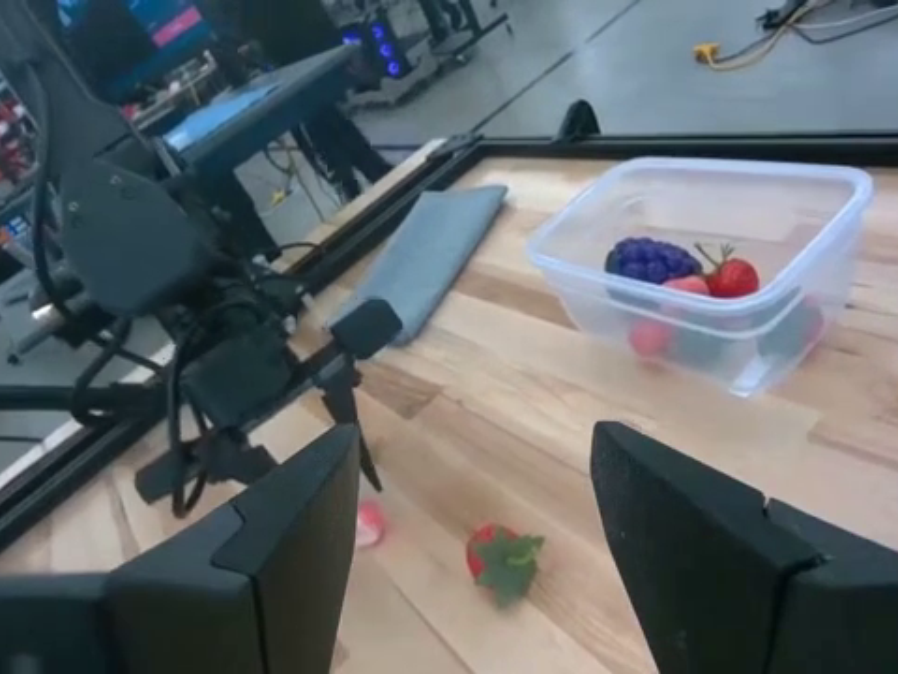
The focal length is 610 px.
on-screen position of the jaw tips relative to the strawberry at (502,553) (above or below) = above
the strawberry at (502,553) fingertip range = 9 in
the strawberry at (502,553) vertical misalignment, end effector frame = down by 6 in
